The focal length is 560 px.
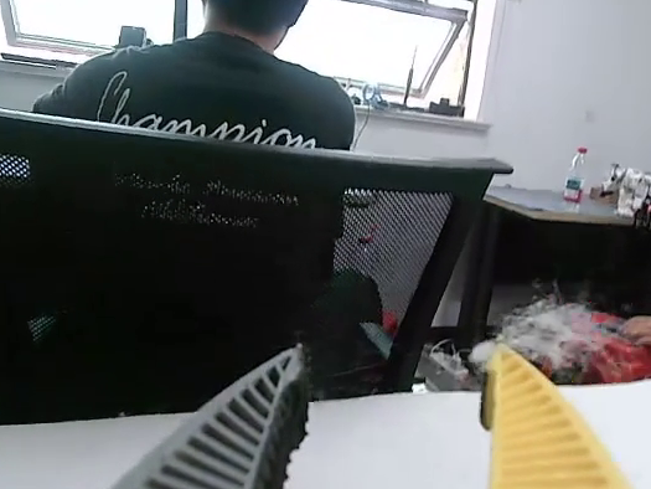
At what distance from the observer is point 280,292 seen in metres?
0.536

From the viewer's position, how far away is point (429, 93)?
2303 mm

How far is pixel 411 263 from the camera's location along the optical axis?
22.52 inches

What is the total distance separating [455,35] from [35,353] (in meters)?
2.110

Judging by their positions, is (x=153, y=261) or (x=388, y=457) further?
(x=153, y=261)

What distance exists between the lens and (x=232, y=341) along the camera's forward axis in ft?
1.816

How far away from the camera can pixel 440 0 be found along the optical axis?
7.017 feet

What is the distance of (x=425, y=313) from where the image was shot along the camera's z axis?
61.3 centimetres

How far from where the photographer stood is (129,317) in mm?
517

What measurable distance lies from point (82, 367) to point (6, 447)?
209 millimetres

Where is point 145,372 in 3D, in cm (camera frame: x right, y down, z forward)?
(-17.2, 12.3, 54.8)

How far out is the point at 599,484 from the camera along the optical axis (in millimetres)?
82

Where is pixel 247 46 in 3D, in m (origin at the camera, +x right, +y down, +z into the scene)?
(-0.099, -0.251, 0.718)

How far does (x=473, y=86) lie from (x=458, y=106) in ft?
0.360

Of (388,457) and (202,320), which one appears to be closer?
(388,457)

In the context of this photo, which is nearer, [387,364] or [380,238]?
[380,238]

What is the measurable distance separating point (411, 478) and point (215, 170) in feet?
0.838
